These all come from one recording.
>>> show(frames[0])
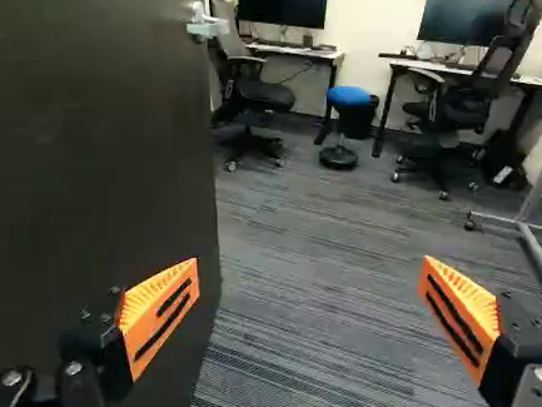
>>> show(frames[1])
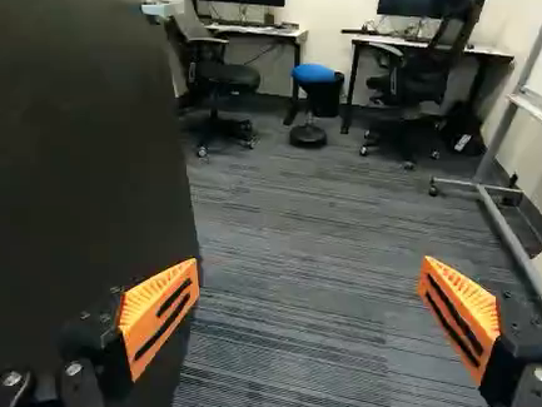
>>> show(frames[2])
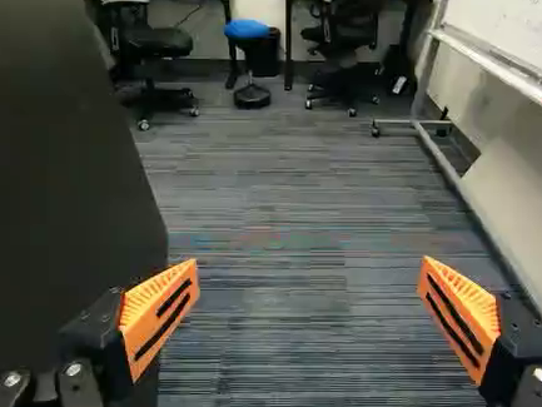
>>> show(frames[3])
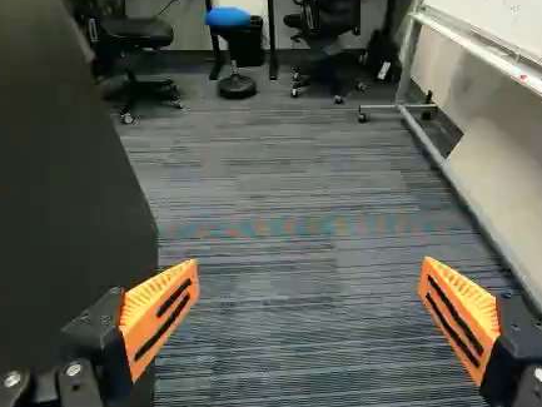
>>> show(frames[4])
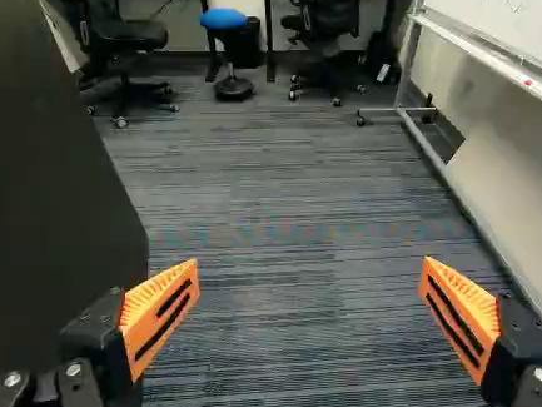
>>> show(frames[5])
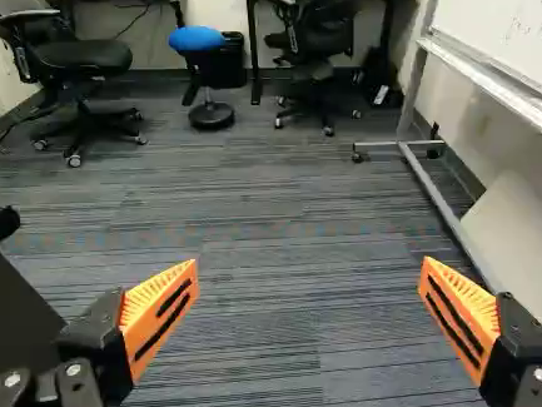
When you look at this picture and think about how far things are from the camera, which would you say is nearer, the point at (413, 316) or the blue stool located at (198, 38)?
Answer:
point at (413, 316)
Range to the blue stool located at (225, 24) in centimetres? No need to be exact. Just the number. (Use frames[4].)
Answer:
200
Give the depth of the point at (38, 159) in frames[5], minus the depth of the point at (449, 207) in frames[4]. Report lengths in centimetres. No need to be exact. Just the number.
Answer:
51
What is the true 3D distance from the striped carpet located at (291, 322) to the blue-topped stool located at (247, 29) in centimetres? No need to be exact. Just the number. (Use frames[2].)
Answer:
194
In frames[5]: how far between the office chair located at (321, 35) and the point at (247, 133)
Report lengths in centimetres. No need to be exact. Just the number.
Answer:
76
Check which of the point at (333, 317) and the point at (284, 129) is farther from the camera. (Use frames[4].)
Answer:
point at (284, 129)
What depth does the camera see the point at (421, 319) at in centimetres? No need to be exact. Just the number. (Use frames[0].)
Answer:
118
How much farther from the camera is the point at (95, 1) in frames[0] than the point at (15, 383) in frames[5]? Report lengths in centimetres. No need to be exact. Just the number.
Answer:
27
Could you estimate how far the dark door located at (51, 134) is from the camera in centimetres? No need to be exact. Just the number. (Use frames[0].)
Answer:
34
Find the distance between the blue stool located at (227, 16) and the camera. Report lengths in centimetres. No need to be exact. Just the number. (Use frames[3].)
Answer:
205
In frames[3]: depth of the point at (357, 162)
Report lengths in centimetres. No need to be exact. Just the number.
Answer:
171
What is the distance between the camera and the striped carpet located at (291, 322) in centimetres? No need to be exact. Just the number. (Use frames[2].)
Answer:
106
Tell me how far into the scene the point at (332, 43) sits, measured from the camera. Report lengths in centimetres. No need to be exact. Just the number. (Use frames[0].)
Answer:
275
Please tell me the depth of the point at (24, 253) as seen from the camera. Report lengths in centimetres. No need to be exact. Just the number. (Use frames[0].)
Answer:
32
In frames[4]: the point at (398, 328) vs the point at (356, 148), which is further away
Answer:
point at (356, 148)
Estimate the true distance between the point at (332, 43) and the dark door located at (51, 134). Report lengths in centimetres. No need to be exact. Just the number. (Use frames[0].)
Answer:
292
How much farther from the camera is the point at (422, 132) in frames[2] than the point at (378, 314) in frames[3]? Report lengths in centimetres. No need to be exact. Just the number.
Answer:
82
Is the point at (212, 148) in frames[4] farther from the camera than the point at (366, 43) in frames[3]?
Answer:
no
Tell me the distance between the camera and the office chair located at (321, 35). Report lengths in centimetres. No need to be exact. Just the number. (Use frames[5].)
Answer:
172
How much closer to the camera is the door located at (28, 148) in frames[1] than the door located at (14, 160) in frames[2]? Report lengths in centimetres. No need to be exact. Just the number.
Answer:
11
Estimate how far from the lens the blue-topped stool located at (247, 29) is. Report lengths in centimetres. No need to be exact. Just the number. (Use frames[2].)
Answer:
207
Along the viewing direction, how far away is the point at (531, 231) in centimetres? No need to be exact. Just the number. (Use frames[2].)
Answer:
107
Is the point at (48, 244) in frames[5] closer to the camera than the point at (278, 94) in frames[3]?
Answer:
yes
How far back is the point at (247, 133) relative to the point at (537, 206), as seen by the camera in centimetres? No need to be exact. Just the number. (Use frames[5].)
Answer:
115
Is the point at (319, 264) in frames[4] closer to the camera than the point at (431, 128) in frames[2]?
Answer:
yes
